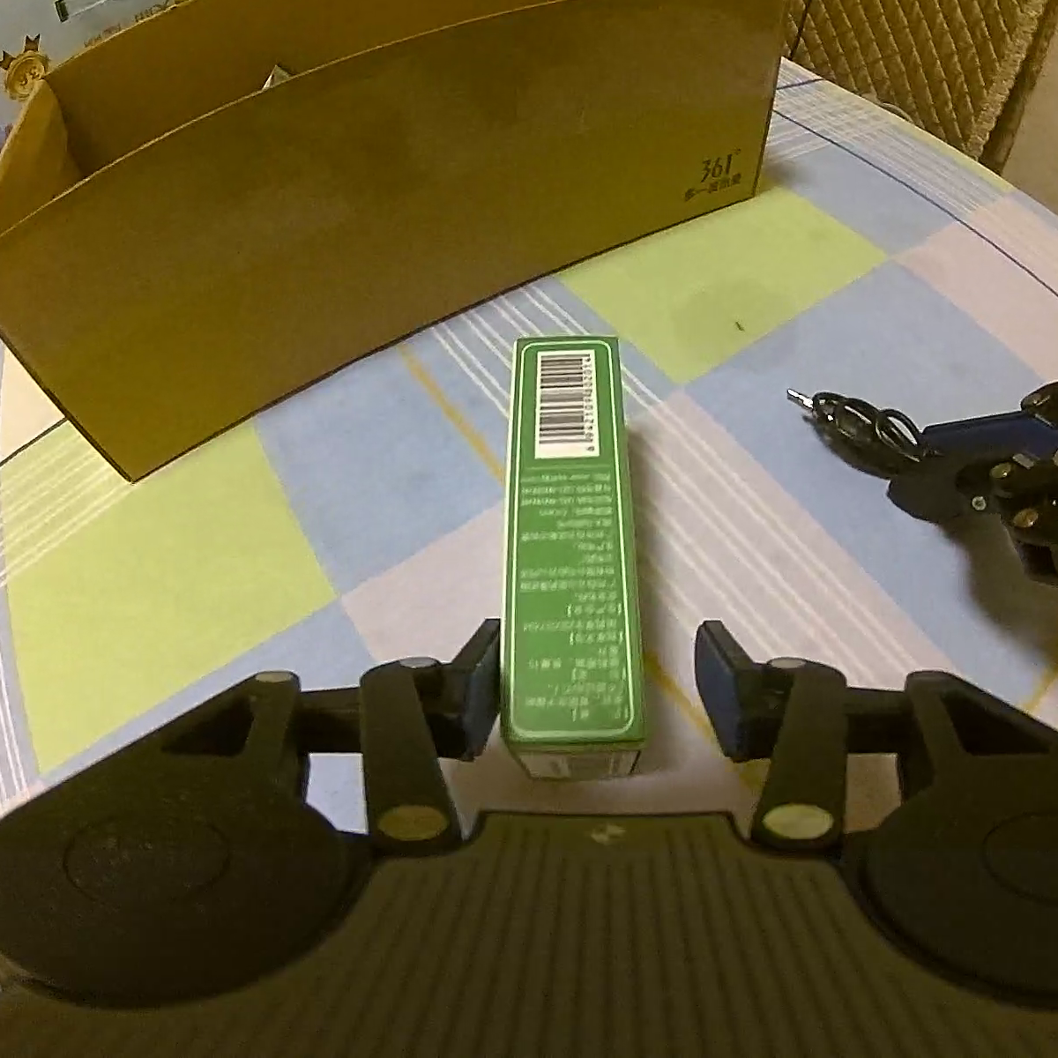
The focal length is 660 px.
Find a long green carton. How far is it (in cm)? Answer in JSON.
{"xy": [573, 530], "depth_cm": 14.6}
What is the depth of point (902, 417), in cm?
22.3
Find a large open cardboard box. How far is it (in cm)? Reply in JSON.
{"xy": [401, 204], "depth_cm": 21.3}
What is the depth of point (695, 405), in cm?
24.6
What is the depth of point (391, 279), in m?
0.237
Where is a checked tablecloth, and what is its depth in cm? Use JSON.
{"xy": [745, 309], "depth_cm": 27.5}
